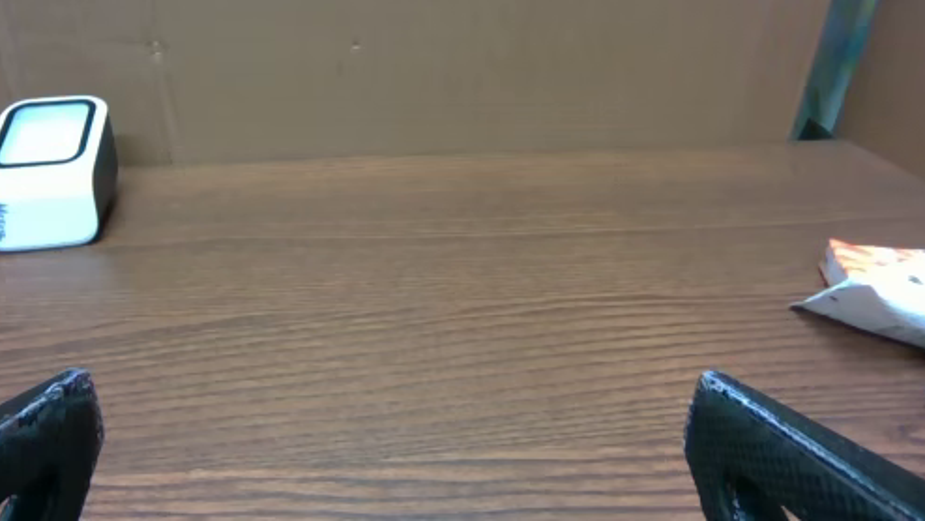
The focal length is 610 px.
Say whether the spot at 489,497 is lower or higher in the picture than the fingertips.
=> lower
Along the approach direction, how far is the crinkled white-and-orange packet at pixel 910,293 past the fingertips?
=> 22.9 centimeters
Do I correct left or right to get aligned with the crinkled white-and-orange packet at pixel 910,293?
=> right
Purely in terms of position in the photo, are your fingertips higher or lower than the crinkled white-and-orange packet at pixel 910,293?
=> lower
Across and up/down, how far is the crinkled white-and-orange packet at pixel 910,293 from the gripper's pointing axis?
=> right: 30.9 centimeters, down: 13.8 centimeters
